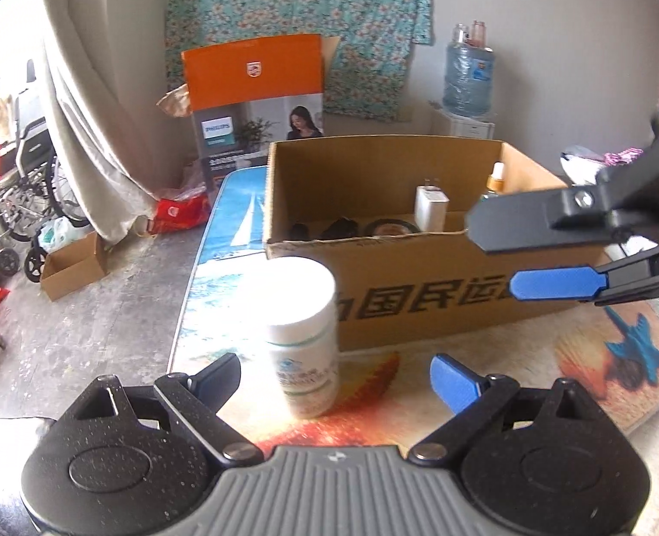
depth of the cardboard box @ (x=419, y=298) (centimeters): 23
